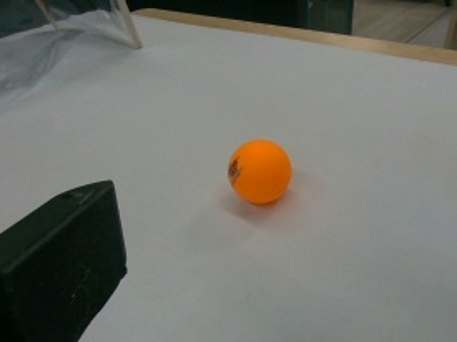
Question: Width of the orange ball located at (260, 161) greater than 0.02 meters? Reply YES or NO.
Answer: YES

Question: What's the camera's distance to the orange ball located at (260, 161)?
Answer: Around 214 millimeters

